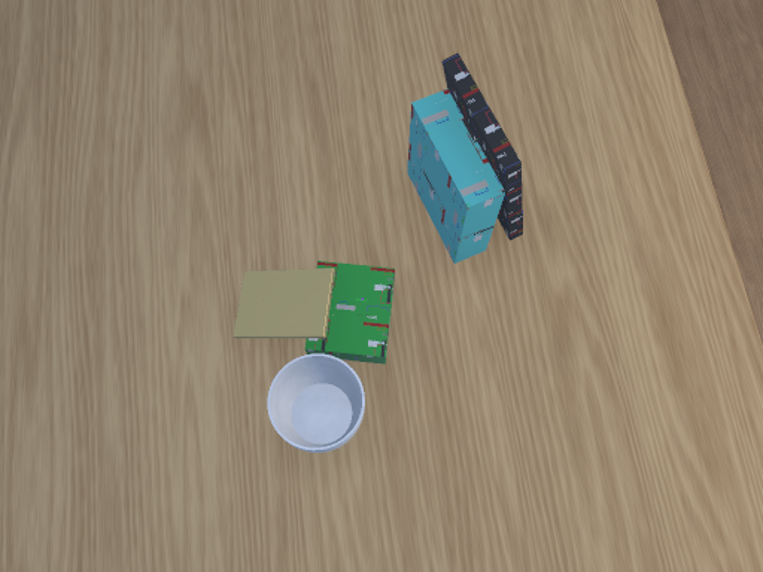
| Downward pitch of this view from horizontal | 70 degrees |
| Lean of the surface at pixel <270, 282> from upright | 69 degrees |
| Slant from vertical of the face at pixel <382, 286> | 90 degrees |
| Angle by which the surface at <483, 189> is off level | 1 degree |
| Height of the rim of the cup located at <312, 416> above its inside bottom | 6.4 cm |
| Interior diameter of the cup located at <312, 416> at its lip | 8.3 cm |
